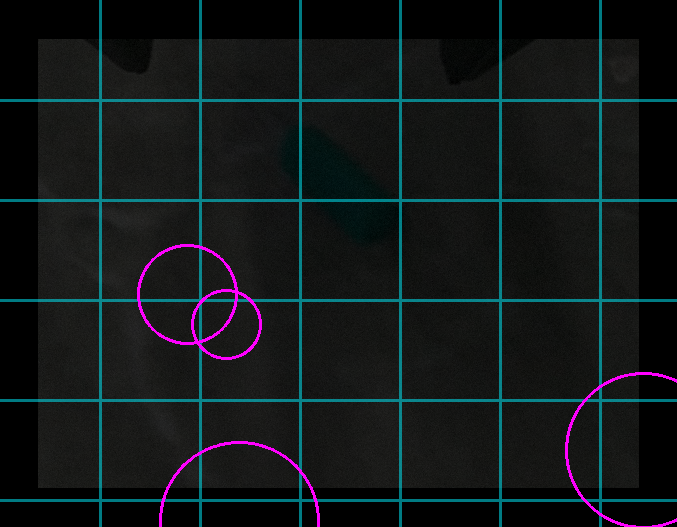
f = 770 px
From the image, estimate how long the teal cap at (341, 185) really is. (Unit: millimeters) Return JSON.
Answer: {"estimate_mm": 33}
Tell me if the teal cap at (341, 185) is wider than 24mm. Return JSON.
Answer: {"estimate": false}
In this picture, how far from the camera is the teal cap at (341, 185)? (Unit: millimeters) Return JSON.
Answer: {"estimate_mm": 165}
